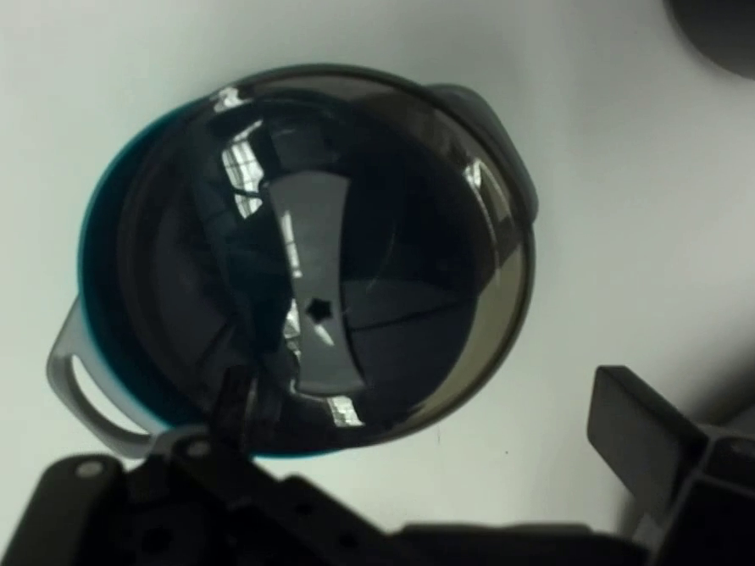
the lid at <322, 238>, width
Write numbers in words.

eleven centimetres

How far does the long grey handle at <130, 443> lie from the point of view of this shot? Write numbers in words.

twenty centimetres

